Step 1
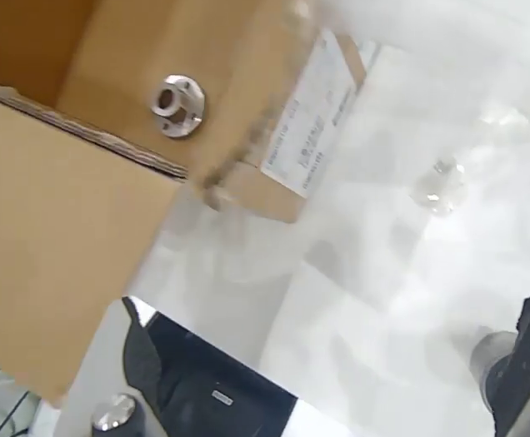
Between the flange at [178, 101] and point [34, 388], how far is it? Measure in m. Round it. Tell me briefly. I'd say 0.26 m.
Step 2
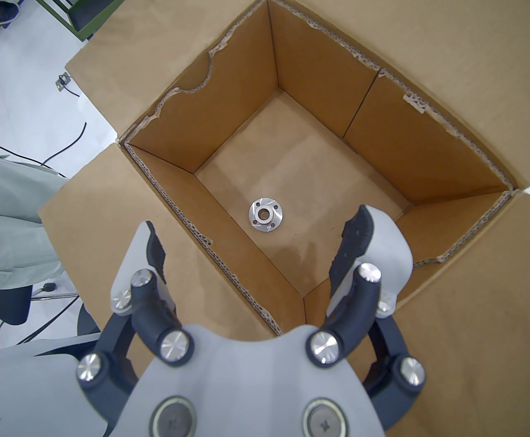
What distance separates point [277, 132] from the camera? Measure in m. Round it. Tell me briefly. Roughly 0.34 m.
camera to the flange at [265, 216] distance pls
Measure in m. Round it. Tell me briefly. The depth is 0.33 m.
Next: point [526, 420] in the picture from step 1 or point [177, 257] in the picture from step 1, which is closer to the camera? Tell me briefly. I'd say point [526, 420] in the picture from step 1.
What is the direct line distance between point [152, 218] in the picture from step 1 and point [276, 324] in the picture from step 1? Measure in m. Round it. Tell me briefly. That's roughly 0.18 m.
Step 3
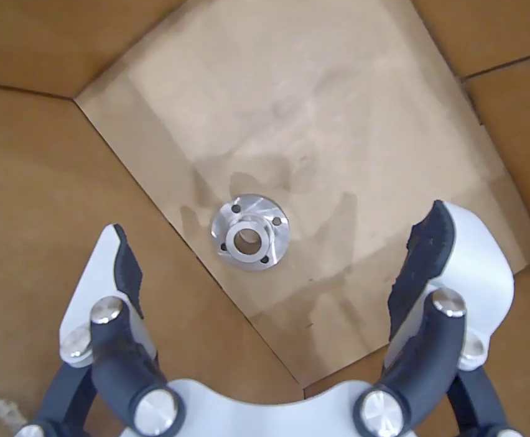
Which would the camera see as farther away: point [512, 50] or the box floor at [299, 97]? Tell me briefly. My answer is the box floor at [299, 97].
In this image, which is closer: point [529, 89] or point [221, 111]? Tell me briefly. Looks like point [529, 89].
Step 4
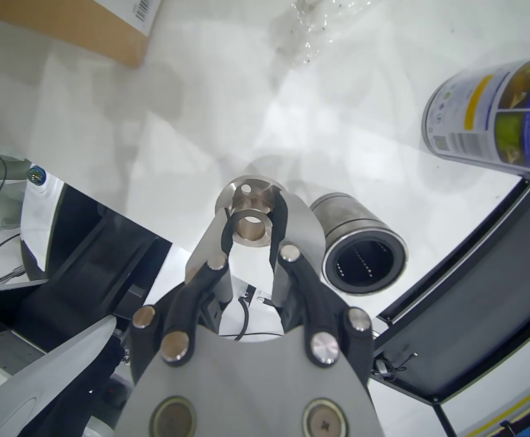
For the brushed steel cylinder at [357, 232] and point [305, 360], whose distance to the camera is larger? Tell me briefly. That's the brushed steel cylinder at [357, 232].
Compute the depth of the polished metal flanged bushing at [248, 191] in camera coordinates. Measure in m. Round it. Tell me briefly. The camera is 0.13 m from the polished metal flanged bushing at [248, 191].
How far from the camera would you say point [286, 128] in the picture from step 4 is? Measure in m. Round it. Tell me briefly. Roughly 0.16 m from the viewpoint.
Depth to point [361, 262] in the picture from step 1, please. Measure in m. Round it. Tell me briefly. 0.33 m or so.
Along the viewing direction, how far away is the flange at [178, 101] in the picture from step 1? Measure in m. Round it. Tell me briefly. 0.38 m from the camera.
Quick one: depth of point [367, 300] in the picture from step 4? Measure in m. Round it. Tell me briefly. Close to 0.21 m.
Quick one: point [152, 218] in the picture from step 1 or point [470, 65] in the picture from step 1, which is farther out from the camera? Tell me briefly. I think point [470, 65] in the picture from step 1.
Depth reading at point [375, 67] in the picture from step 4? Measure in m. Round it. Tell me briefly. I'd estimate 0.14 m.
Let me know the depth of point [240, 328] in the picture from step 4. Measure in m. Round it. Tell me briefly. It's 1.03 m away.
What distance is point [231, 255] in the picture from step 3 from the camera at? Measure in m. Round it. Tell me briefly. I'd estimate 0.20 m.
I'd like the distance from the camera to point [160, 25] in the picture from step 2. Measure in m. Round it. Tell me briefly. Estimated at 0.20 m.
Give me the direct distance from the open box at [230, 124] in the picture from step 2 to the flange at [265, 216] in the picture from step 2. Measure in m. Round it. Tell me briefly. 0.16 m or so.
